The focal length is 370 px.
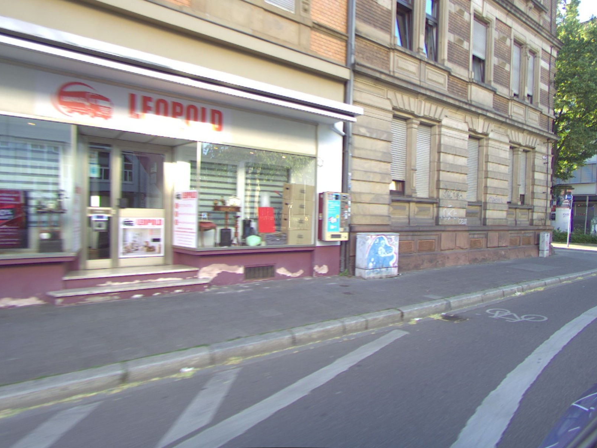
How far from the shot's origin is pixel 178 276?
6562 mm

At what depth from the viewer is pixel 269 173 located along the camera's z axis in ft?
28.0

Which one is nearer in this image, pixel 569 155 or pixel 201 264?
pixel 201 264

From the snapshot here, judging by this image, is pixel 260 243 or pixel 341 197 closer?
pixel 260 243

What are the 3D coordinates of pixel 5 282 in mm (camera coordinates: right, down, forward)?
(-4052, 774, 5009)

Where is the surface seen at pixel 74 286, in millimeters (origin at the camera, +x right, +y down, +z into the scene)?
(-3415, 924, 5550)

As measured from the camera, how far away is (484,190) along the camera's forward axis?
12.6 meters

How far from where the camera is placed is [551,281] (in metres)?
9.36

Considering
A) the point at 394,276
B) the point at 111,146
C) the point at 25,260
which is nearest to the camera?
the point at 25,260

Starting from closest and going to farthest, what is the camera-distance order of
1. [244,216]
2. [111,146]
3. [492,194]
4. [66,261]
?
[66,261]
[111,146]
[244,216]
[492,194]

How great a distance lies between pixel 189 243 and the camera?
22.1 feet

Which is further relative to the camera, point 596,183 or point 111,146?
point 596,183

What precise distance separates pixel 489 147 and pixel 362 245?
706 centimetres

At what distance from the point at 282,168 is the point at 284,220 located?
5.31 ft

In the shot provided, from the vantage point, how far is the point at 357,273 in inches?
337

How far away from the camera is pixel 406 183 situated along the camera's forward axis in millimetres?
10434

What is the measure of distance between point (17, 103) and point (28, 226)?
1664 mm

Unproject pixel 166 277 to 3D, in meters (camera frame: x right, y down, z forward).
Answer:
(-2.31, 0.91, 6.45)

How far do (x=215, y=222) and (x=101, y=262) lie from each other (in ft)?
6.86

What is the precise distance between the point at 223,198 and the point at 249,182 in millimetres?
845

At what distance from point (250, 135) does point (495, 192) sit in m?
9.56

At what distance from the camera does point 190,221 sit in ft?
22.0

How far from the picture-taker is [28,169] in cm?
579
